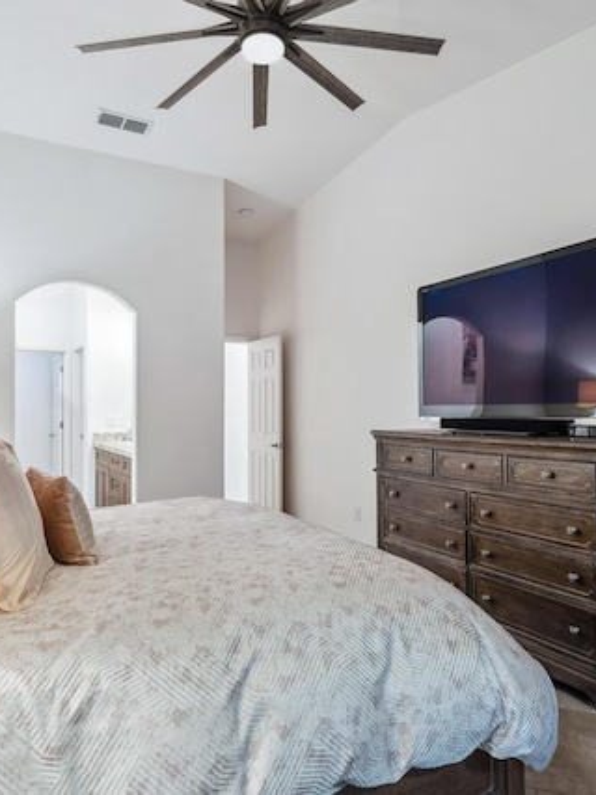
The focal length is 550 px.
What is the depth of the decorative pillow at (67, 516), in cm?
164.3
